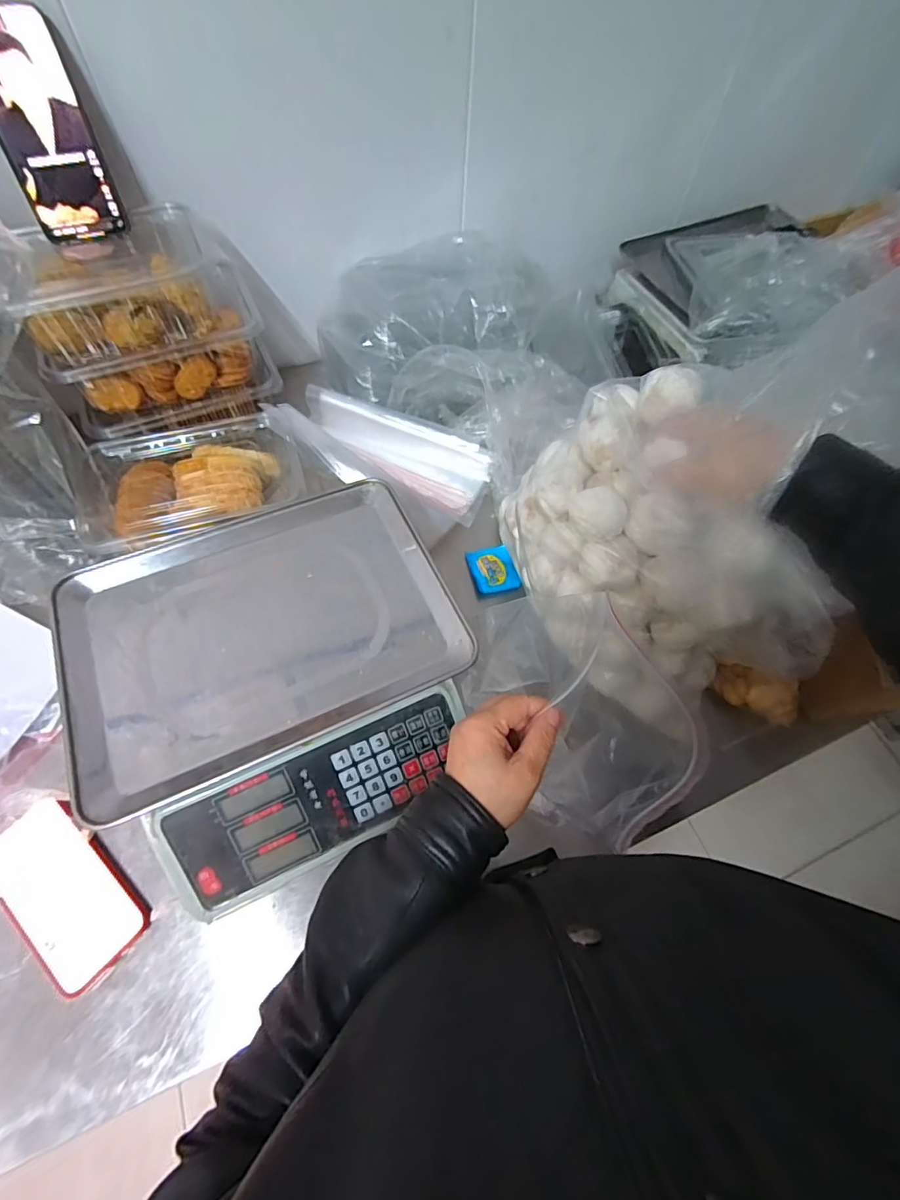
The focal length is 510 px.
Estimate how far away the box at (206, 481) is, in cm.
62.3
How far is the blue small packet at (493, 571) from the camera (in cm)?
64.8
